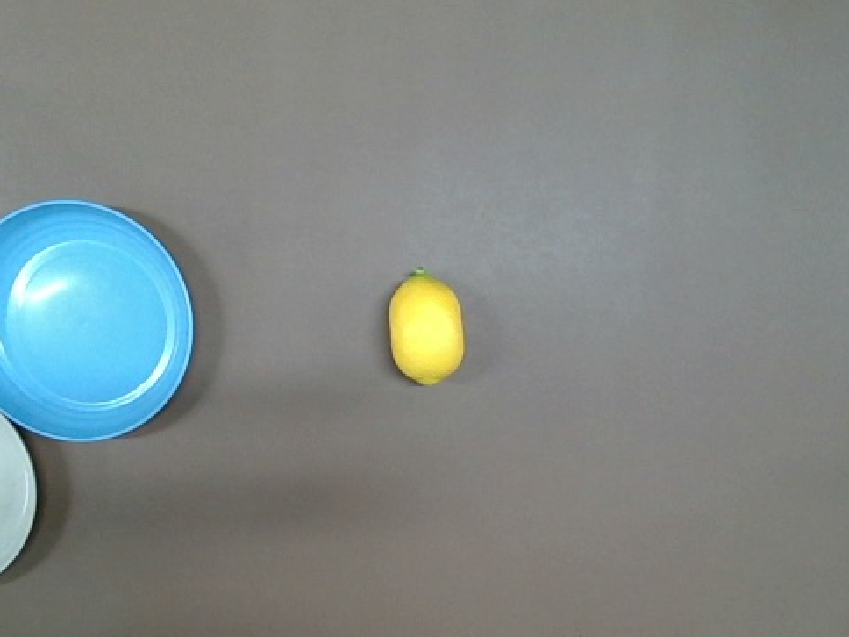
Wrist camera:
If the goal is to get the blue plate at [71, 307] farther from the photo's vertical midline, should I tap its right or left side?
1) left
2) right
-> 2)
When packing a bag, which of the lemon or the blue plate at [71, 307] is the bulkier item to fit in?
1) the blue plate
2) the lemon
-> 1)
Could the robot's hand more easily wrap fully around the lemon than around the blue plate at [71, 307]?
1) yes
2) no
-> 1)
